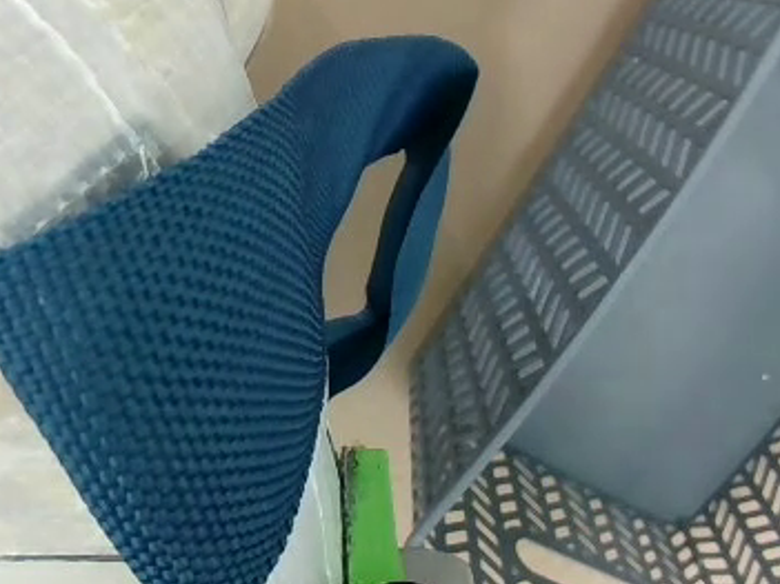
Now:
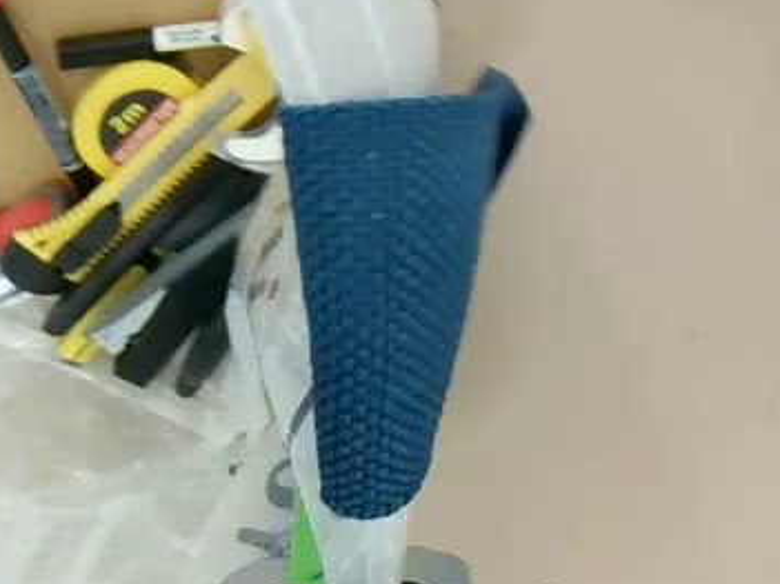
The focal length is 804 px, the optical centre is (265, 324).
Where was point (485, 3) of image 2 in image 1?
out of view
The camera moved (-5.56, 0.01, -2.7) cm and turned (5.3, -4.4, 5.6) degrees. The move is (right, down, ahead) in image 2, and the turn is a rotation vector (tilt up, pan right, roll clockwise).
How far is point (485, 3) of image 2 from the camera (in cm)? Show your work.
Match in image 1: out of view, so can't triangulate
Depth ≈ 33.8 cm
